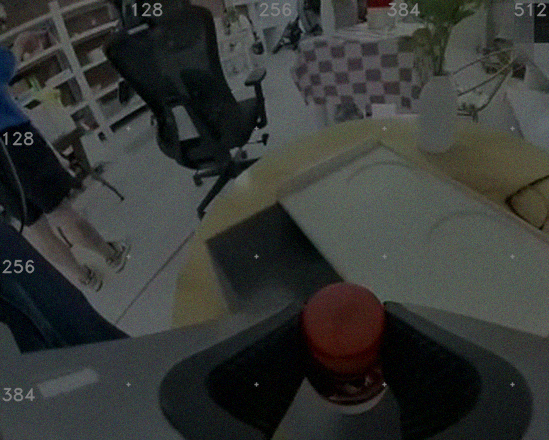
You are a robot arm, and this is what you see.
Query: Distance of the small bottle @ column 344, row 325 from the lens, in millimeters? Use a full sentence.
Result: Looking through the camera, the small bottle @ column 344, row 325 is about 87 mm away.
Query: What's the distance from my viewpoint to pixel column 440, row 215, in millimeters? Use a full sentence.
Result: The picture puts pixel column 440, row 215 at a depth of 183 mm.
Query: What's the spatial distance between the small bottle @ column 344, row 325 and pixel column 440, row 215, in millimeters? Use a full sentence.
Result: The distance separating the small bottle @ column 344, row 325 and pixel column 440, row 215 is roughly 155 mm.
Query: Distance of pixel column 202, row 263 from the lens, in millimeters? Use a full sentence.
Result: The estimated depth of pixel column 202, row 263 from the camera is 326 mm.
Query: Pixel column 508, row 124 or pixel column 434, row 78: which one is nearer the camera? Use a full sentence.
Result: Out of pixel column 508, row 124 and pixel column 434, row 78, closest to the camera is pixel column 434, row 78.
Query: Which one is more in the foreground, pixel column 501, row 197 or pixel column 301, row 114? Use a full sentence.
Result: In the depth comparison of pixel column 501, row 197 and pixel column 301, row 114, the closer one is pixel column 501, row 197.
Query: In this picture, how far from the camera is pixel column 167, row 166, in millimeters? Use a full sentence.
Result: Looking through the camera, pixel column 167, row 166 is about 2221 mm away.
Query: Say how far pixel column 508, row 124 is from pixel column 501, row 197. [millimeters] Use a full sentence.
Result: The distance from pixel column 508, row 124 to pixel column 501, row 197 is 1976 mm.
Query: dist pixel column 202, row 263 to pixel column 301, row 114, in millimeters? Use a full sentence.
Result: Pixel column 301, row 114 lies at a distance from pixel column 202, row 263 of about 2257 mm.
